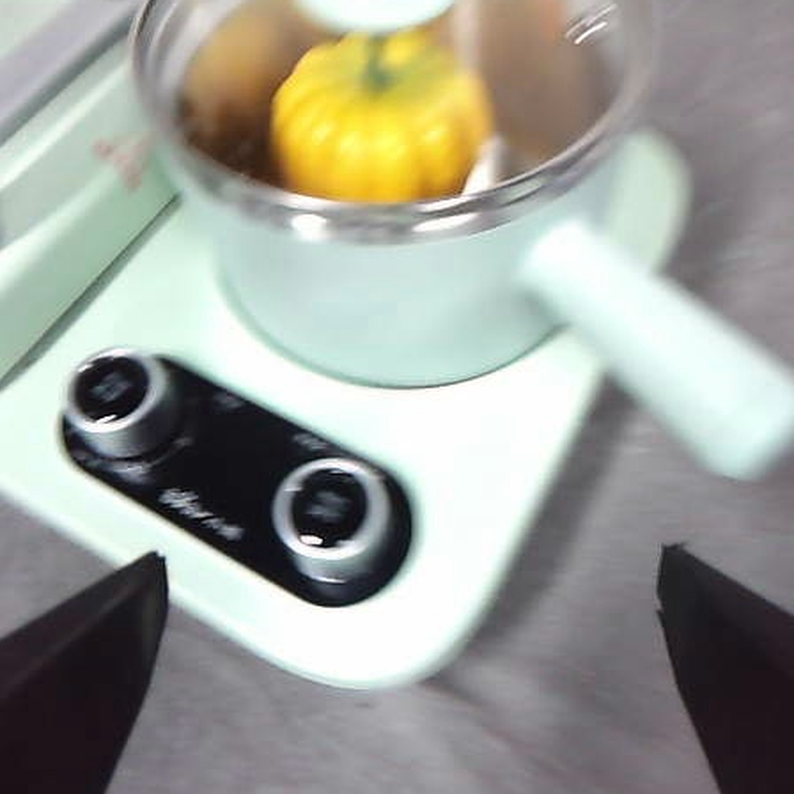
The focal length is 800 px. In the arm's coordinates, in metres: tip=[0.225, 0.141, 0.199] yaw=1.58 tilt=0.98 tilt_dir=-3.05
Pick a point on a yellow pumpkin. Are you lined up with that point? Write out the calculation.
Yellow pumpkin: at (369, 132)
Spot straight below the gripper: (470, 772)
Error right in the image ≈ -0.024 m
Error up in the image ≈ 0.186 m
Image right, in the arm's axes = (cos(yaw), sin(yaw)) = (cos(1.58), sin(1.58)) = (-0.009, 1.000)
Image up, in the arm's axes = (-sin(yaw), cos(yaw)) = (-1.000, -0.009)
Move = error right × image right + error up × image up = -0.024 × (-0.009, 1.000) + 0.186 × (-1.000, -0.009) = (-0.186, -0.026) m
Goal = tip + move = (0.225, 0.141) + (-0.186, -0.026) = (0.039, 0.115) m
Distance to move = √((-0.186)² + (-0.026)²) = 0.188 m
Lined up (within 0.02 m)? 0.188 ≥ 0.02, so no
